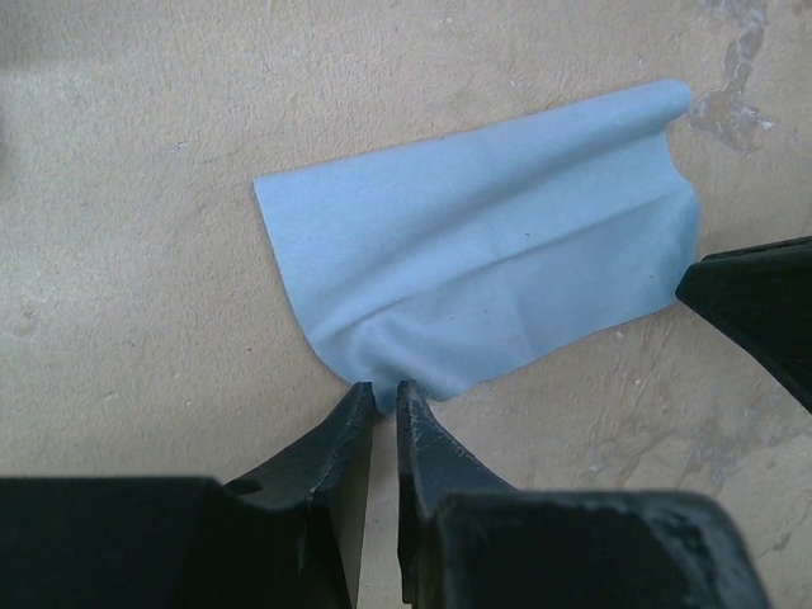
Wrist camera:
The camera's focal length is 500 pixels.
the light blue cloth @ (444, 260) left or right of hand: Right
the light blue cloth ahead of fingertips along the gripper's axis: 3.2 cm
